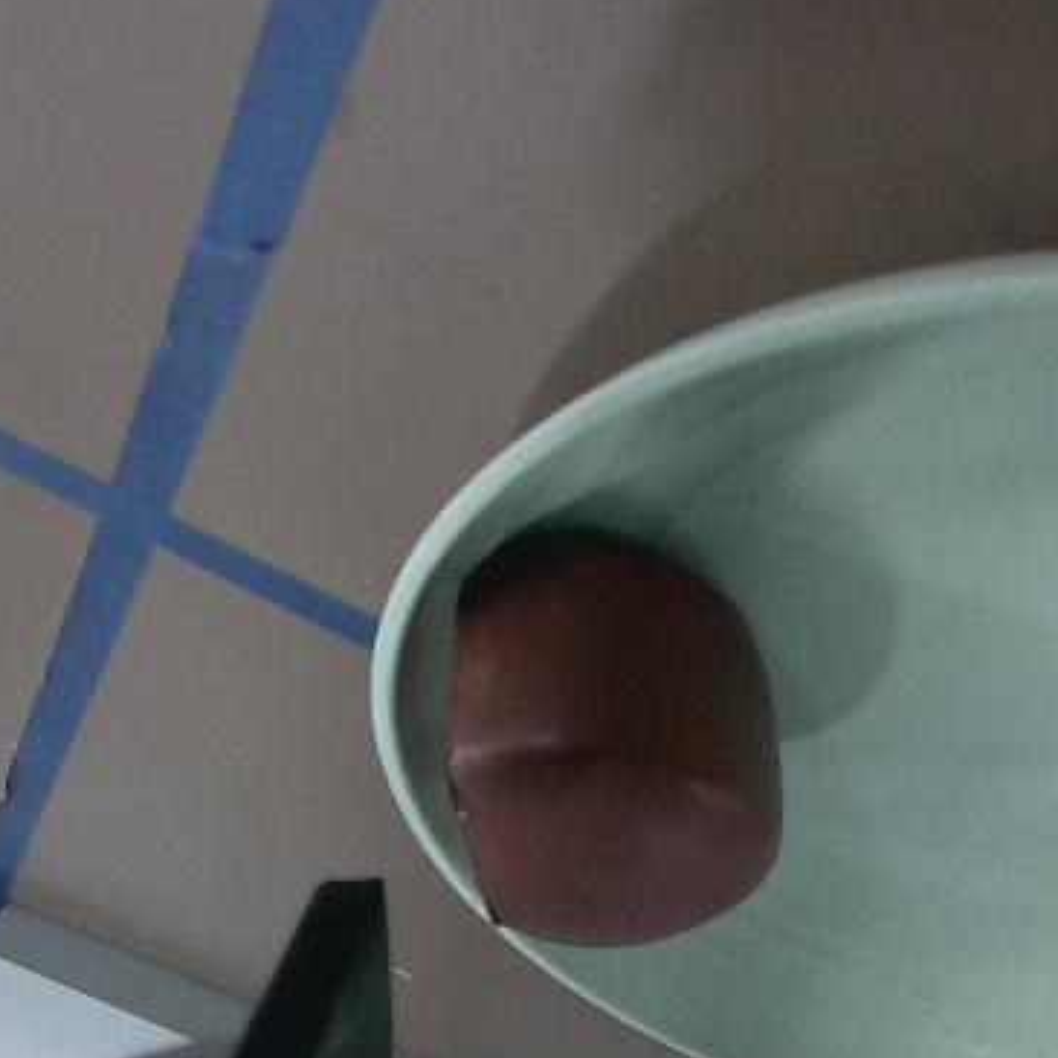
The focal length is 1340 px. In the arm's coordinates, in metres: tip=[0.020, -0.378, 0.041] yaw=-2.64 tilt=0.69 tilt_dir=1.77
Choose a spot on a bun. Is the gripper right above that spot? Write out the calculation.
Bun: at (615, 743)
Spot straight below the gripper: (746, 851)
Offset right in the image: about -0.016 m
Offset up in the image: about 0.021 m
Image right, in the arm's axes = (cos(yaw), sin(yaw)) = (cos(-2.64), sin(-2.64)) = (-0.877, -0.481)
Image up, in the arm's axes = (-sin(yaw), cos(yaw)) = (0.481, -0.877)
Move = offset right * image right + offset up * image up = -0.016 * (-0.877, -0.481) + 0.021 * (0.481, -0.877) = (0.024, -0.011) m
Target = tip + move = (0.020, -0.378) + (0.024, -0.011) = (0.044, -0.389) m
Distance to move = sqrt(0.024^2 + (-0.011)^2) = 0.026 m
Lined up (within 0.02 m)? 0.026 >= 0.02, so no
